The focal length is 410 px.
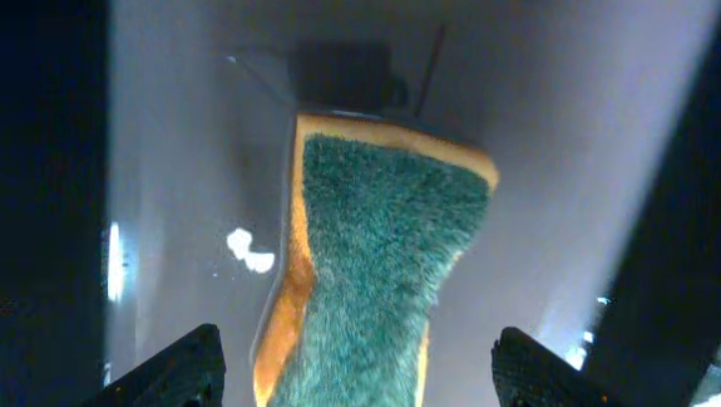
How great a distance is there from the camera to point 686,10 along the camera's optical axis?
4.77 inches

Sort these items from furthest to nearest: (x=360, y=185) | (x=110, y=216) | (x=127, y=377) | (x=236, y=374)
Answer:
(x=236, y=374), (x=110, y=216), (x=360, y=185), (x=127, y=377)

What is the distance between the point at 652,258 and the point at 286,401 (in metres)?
0.127

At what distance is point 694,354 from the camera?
119 mm

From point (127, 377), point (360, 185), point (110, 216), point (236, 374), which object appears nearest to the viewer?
point (127, 377)

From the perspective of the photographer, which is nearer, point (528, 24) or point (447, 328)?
point (528, 24)

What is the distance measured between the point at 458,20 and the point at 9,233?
12.7cm

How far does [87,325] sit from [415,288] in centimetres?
10.5

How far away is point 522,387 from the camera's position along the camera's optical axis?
8.0 cm

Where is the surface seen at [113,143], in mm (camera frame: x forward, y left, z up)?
(120, 73, 18)

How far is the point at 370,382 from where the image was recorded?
0.389ft

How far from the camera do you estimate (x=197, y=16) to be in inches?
4.40

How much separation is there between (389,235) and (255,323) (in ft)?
0.218

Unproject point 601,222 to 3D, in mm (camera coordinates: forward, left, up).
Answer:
(140, -83, -7)

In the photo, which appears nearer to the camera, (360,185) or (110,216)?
(360,185)

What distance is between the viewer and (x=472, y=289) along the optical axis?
14.4 centimetres

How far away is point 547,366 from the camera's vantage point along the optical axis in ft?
0.238

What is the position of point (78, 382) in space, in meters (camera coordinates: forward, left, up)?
(0.129, 0.091, -0.057)

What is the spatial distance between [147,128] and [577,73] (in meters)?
0.131

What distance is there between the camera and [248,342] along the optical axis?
14.3 centimetres

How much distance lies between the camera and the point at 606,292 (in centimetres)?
14.8

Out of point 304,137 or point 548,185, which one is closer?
point 304,137

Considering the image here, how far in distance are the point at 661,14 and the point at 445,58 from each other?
6.6cm
